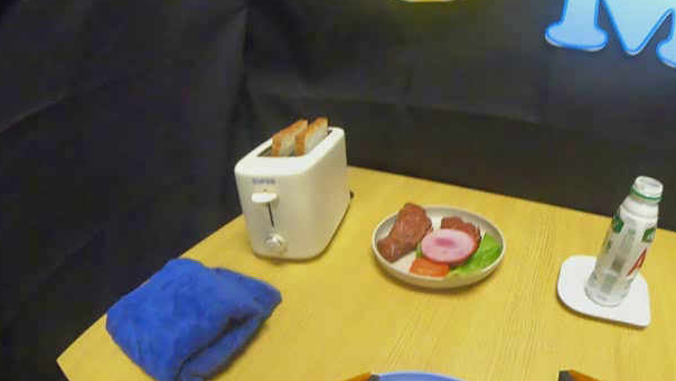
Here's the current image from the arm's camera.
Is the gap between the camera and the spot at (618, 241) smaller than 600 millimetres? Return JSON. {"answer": true}
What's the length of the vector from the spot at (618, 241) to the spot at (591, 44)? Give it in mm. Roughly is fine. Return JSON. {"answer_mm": 419}
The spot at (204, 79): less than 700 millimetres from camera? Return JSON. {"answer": false}
